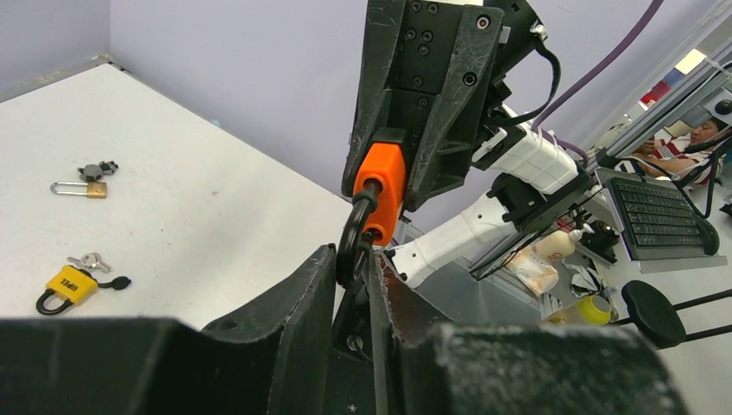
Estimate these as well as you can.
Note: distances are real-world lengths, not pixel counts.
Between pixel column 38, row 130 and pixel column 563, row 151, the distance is 84.9 cm.
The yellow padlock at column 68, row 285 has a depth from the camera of 49.6 cm.
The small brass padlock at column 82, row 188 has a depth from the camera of 61.1 cm.
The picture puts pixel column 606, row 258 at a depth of 135.2 cm.
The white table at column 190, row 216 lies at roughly 67.7 cm from the camera.
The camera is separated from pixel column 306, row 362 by 7.8 cm.
